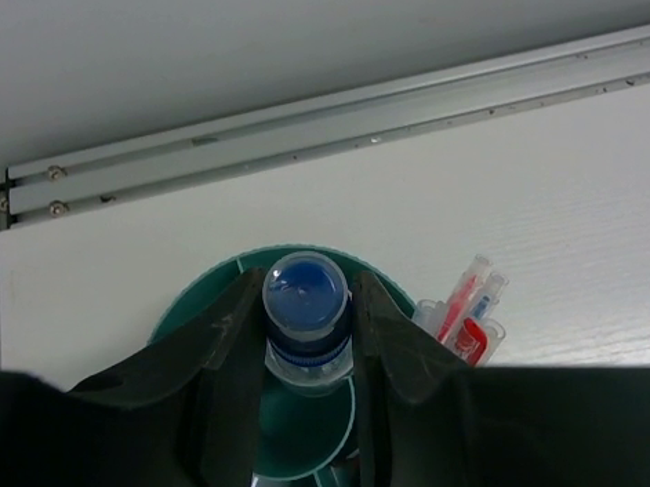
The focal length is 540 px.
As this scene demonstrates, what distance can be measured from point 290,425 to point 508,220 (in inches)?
8.26

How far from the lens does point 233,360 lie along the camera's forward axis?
0.09 metres

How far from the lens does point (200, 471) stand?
72 mm

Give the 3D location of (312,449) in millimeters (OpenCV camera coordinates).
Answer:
(-5, 86, 228)

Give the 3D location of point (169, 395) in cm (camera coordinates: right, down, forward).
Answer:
(-1.9, 1.8, 6.5)

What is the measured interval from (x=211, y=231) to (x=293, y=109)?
0.12m

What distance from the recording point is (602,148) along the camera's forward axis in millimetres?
369

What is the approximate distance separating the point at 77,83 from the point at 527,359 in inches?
13.82

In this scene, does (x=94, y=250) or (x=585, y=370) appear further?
(x=94, y=250)

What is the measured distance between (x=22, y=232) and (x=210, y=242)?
0.452 feet

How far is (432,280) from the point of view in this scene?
355mm

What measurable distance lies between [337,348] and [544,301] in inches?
9.84

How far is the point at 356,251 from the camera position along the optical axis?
364 mm

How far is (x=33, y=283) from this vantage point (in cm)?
37.5

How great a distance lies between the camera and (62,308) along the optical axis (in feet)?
1.21

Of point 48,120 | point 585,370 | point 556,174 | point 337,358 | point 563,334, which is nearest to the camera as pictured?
point 585,370

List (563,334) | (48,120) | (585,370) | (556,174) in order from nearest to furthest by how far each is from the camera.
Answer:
(585,370) < (563,334) < (556,174) < (48,120)

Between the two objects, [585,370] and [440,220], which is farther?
[440,220]

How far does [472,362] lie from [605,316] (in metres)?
0.18

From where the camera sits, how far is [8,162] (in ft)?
1.45

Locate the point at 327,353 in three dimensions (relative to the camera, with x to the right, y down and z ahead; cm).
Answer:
(0.1, 2.8, 13.7)

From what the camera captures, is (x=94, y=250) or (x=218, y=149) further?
(x=218, y=149)

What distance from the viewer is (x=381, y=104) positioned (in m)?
0.41
